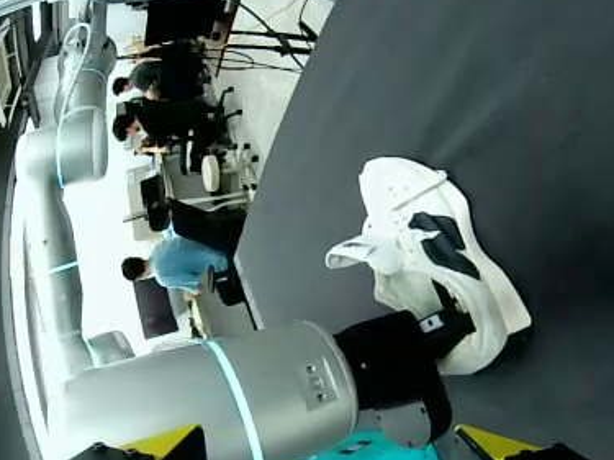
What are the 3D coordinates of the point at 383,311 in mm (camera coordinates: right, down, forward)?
(124, 130, 535)

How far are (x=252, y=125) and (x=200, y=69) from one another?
5.300 ft

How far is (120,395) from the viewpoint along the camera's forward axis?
148 mm

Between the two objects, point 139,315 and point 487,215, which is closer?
point 487,215

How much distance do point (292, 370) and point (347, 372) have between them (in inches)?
1.45

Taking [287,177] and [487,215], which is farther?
[287,177]

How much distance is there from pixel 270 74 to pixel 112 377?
2.699 metres

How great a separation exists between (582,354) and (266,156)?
272.7 centimetres

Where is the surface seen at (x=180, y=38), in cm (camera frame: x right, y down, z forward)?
(-46.5, -73.4, 108.7)

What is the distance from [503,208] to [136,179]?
4.162 m

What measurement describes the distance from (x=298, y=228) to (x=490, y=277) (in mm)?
476

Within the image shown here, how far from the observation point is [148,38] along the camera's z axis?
0.961m

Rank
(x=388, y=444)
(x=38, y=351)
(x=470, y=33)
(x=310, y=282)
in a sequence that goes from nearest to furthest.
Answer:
(x=470, y=33) < (x=388, y=444) < (x=310, y=282) < (x=38, y=351)

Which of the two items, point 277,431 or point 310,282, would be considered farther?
point 310,282

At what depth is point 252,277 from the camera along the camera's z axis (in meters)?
1.105

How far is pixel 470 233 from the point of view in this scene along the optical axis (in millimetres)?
359

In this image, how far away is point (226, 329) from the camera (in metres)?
2.940

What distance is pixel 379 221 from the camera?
15.15 inches

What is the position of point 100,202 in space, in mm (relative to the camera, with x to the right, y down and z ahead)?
(-2446, -447, 3613)

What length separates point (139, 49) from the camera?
10.730ft

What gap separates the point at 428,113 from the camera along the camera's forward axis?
1.314 feet

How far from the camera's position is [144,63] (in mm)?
3384

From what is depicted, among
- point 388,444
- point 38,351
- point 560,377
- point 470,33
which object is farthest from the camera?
point 38,351
